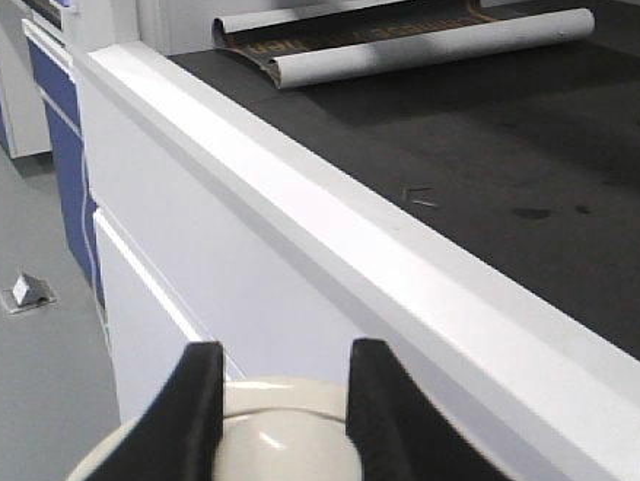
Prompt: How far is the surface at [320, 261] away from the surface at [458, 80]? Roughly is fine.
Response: 384 mm

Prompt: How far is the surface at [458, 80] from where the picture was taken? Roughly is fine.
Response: 754 mm

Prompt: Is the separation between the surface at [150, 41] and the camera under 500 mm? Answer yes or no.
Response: No

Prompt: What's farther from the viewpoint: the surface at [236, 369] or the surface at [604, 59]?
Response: The surface at [604, 59]

